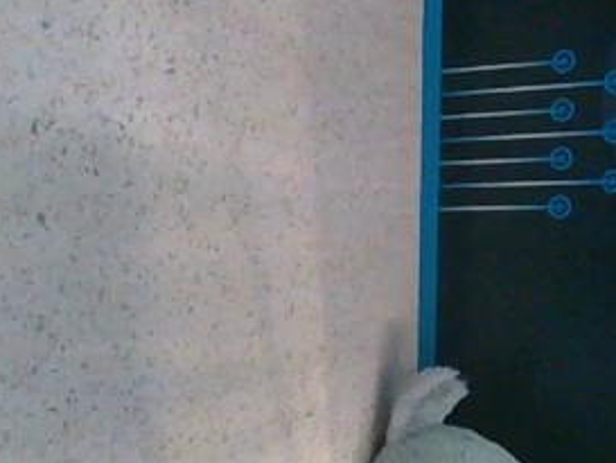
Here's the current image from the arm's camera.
Looking through the camera, the spot at pixel (355, 1) is about 56cm away.
Checking the spot at pixel (44, 328) against the spot at pixel (163, 281), the one with less depth is the spot at pixel (44, 328).
Depth-wise, of the spot at pixel (380, 434) and the spot at pixel (86, 89), the nearer is the spot at pixel (86, 89).
From the lens, the spot at pixel (278, 434) is about 46cm away.
As far as I can tell, the spot at pixel (418, 156) is 66cm from the camera.
The segment joining the spot at pixel (418, 156) and the spot at pixel (355, 1) has a length of 14cm.
